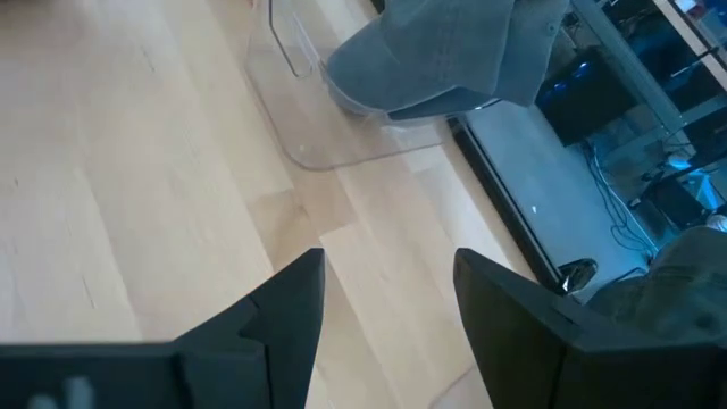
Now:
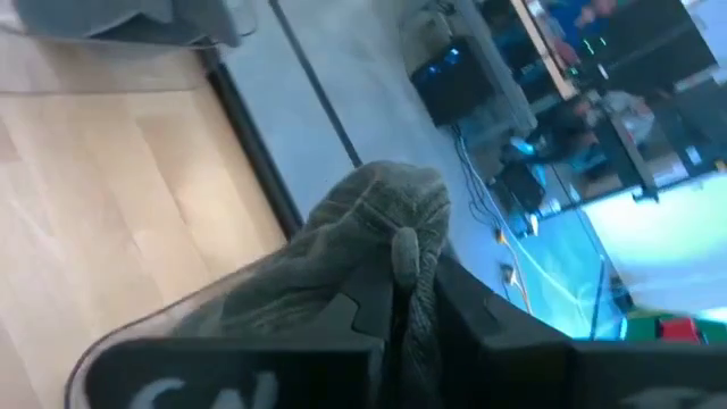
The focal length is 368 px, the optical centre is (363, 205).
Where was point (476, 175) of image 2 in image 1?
[615, 196]
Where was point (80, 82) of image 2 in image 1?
[375, 148]
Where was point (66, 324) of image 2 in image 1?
[412, 362]
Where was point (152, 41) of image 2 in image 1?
[440, 108]
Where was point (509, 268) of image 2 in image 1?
hidden
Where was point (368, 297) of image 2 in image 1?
on the gripper
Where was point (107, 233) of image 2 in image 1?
[418, 280]
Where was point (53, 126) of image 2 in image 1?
[370, 188]
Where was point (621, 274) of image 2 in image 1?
out of view
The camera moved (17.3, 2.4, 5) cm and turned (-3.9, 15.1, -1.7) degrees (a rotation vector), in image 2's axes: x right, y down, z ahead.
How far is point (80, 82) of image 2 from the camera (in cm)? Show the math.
Same point in image 1: (375, 148)
Lens distortion: small
With the camera's turn undone = (375, 148) rotated by (3.9, -15.1, 1.7) degrees = (278, 119)
Parallax in x = 278 - 80 = 198 px
Pixels from centre = 278 - 363 = -85 px
Depth = (focal length * move right - pixels from centre * move ahead) / parallax = (368 * 17.3 - (-85) * 5) / 198 = (6366.4 - (-425)) / 198 = 6791.4 / 198 = 34.3 cm
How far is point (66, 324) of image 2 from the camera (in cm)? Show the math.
Same point in image 1: (412, 362)
Lens distortion: small
With the camera's turn undone = (412, 362) rotated by (3.9, -15.1, 1.7) degrees = (310, 333)
Parallax in x = 310 - 66 = 244 px
Pixels from centre = 310 - 363 = -53 px
Depth = (focal length * move right - pixels from centre * move ahead) / parallax = (368 * 17.3 - (-53) * 5) / 244 = (6366.4 - (-265)) / 244 = 6631.4 / 244 = 27.2 cm
